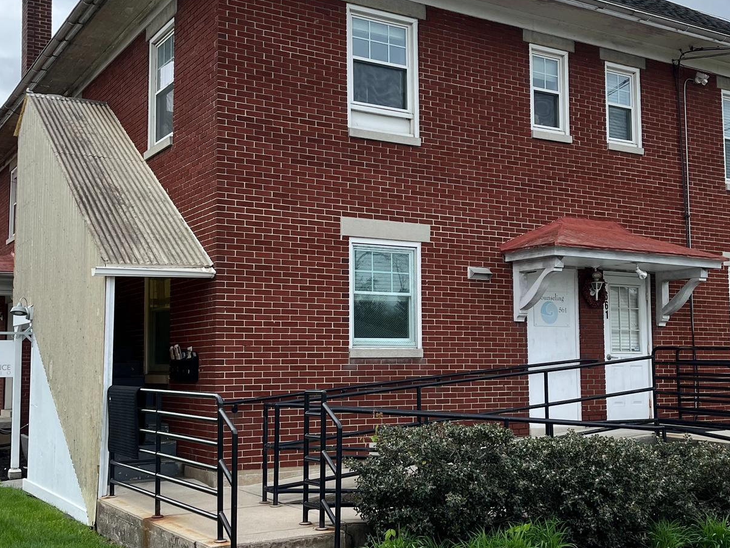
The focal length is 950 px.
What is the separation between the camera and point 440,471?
751 cm

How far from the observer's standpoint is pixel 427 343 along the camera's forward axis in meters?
11.5

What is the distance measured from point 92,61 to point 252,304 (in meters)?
6.30

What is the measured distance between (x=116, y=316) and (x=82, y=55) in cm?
417

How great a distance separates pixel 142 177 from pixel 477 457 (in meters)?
6.18

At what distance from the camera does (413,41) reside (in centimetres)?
1184

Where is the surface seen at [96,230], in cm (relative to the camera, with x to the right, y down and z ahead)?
(-277, -45, 988)

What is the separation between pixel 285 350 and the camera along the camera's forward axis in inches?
417

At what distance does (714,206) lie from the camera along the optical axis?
567 inches

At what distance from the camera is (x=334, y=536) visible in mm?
7508

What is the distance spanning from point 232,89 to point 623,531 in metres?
6.16

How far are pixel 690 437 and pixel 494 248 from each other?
3.33 m

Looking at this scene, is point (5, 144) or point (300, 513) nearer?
point (300, 513)

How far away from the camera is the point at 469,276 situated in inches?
470

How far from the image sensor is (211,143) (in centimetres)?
1052

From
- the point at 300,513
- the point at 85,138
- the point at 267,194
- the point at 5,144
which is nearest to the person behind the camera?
the point at 300,513

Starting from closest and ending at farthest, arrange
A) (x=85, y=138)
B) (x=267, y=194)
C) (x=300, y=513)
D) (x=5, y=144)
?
(x=300, y=513) → (x=267, y=194) → (x=85, y=138) → (x=5, y=144)

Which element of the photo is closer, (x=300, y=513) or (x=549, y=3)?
(x=300, y=513)

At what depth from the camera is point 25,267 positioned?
1298cm

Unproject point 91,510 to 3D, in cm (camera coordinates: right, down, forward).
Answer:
(-270, 233, 945)

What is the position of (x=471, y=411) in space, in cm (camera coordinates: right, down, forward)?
(132, 170, 1168)

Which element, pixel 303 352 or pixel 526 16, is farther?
pixel 526 16

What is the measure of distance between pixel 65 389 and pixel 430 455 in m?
4.68
